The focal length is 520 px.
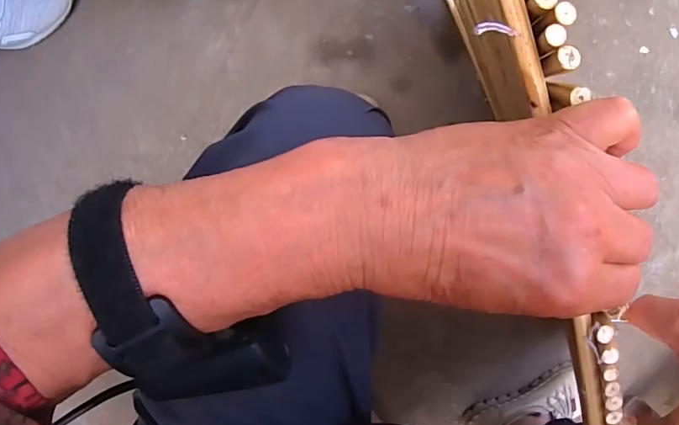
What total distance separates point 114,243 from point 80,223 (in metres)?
0.018

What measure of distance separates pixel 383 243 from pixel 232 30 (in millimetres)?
555

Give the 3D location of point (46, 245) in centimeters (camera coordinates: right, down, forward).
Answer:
(-10.5, 1.0, 16.2)

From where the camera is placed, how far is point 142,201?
17.2 cm

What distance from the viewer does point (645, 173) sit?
0.574ft

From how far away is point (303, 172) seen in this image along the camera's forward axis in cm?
17.4

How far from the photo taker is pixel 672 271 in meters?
0.689

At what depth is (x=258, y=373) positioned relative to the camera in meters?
0.213

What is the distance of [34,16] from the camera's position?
1.957 ft

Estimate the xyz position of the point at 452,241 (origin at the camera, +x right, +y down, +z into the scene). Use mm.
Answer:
(37, 10, 168)

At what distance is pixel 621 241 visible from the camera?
16.9cm

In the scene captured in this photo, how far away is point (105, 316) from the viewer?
0.530 ft

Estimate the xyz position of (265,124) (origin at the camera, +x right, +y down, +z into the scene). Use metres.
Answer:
(-0.036, -0.042, 0.244)

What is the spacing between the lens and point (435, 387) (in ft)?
2.332
